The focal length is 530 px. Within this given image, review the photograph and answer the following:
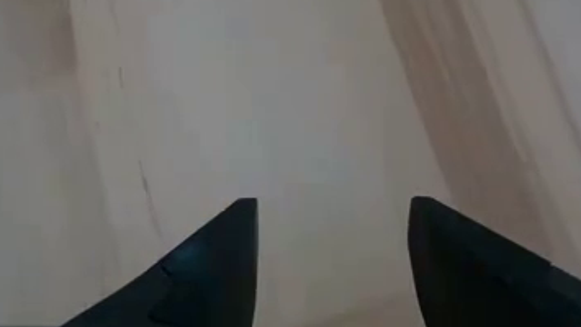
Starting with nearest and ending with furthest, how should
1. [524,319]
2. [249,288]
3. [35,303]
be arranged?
[524,319], [249,288], [35,303]

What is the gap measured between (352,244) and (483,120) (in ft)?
0.206

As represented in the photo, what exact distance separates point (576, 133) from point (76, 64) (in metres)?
0.177

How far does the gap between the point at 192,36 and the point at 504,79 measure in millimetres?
112

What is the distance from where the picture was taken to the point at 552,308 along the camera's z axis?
2.51 inches

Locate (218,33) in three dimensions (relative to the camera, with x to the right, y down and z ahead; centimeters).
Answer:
(-2.6, -4.7, 18.7)

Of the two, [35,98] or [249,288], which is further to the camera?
[35,98]

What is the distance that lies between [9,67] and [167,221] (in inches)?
3.13

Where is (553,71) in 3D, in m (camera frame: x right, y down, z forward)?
(0.093, -0.033, 0.187)

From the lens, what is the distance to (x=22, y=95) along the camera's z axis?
18.3 cm

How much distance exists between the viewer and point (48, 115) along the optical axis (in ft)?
0.598

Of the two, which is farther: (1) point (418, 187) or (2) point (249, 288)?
(1) point (418, 187)

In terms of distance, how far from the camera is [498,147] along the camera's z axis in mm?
183

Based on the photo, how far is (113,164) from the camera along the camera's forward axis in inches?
7.09

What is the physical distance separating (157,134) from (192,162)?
0.016 metres

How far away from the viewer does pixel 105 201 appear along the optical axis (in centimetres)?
17.8

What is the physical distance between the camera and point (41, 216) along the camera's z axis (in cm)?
17.7

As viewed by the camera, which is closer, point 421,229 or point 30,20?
point 421,229

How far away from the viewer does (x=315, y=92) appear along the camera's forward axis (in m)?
0.185

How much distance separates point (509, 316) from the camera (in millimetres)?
69

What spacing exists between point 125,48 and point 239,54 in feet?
0.135

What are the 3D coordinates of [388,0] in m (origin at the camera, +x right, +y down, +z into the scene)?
(0.036, -0.059, 0.190)

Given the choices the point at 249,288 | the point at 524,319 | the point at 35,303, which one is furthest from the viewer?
the point at 35,303
